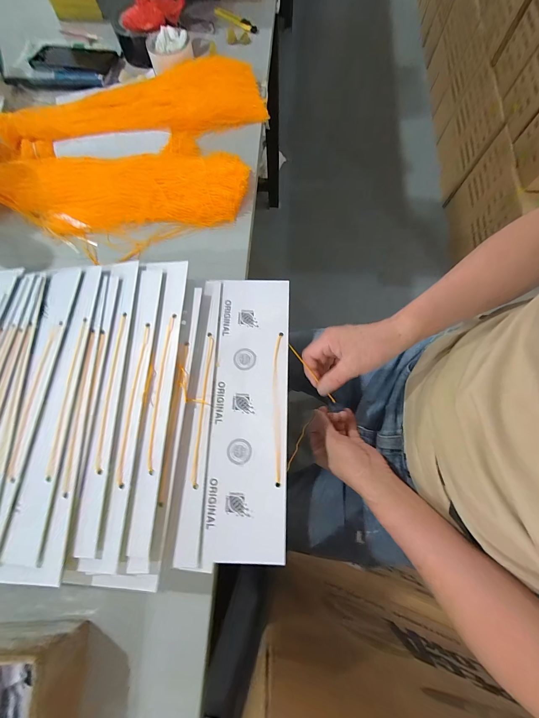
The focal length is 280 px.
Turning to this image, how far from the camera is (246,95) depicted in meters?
0.514

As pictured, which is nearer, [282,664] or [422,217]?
[282,664]

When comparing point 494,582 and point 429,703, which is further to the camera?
point 429,703

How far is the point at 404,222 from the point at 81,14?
134.3 centimetres

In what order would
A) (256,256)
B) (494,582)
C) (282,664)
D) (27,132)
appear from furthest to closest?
(256,256) > (27,132) > (282,664) > (494,582)

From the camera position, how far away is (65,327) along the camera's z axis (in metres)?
0.348

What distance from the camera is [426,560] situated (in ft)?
0.971

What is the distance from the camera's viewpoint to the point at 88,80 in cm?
56.6

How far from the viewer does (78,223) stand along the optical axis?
0.472m

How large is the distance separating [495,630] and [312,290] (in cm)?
123.4

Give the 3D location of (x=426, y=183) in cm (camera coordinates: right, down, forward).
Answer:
(81.8, -91.7, 148.3)

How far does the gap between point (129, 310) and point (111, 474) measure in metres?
0.187

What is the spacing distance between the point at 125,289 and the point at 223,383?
0.170 m

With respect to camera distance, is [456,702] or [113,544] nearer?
[113,544]

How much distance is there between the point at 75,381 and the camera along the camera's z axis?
1.065 feet

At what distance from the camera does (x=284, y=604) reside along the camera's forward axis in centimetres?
45.2

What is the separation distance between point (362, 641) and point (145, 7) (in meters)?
1.136

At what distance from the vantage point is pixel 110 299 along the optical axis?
13.80 inches

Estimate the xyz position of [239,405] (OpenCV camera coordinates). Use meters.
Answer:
(-0.036, 0.056, 0.342)

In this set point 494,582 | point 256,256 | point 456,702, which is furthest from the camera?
point 256,256

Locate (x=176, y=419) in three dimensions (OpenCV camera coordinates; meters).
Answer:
(-0.105, 0.069, 0.321)

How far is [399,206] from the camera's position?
4.485 feet

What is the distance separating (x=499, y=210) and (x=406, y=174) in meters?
0.678
